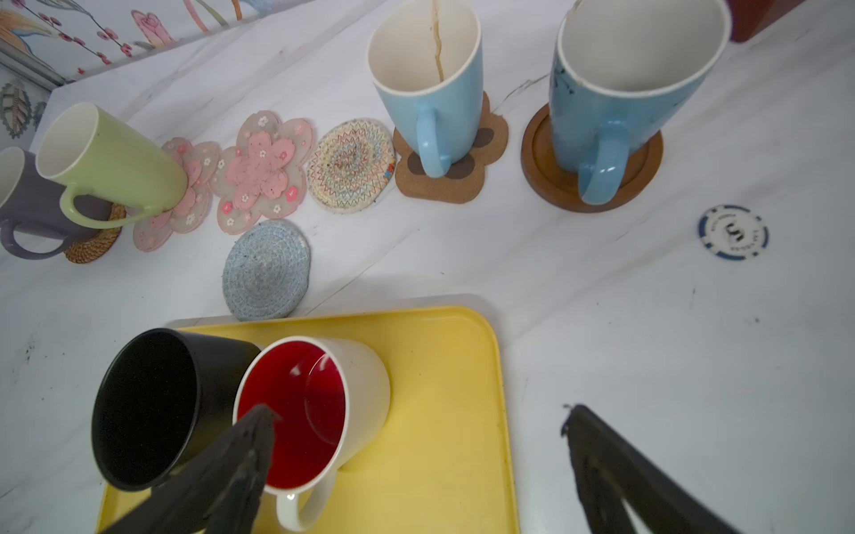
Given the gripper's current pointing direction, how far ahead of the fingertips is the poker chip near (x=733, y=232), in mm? 140 millimetres in the pointing direction.
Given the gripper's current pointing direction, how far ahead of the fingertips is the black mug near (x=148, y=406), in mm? 92 millimetres in the pointing direction.
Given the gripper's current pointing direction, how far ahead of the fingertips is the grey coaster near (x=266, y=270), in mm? 215 millimetres in the pointing direction.
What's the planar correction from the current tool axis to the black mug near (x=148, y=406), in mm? You'd move 200 millimetres left and 111 millimetres down.
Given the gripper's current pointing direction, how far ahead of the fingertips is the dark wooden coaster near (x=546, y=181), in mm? 196 millimetres in the pointing direction.
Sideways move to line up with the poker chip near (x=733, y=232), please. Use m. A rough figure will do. My estimate is 0.24 metres right.
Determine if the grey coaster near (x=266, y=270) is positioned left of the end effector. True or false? true
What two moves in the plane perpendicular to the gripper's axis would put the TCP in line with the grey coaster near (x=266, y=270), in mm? Shift 156 millimetres left and 71 millimetres down.
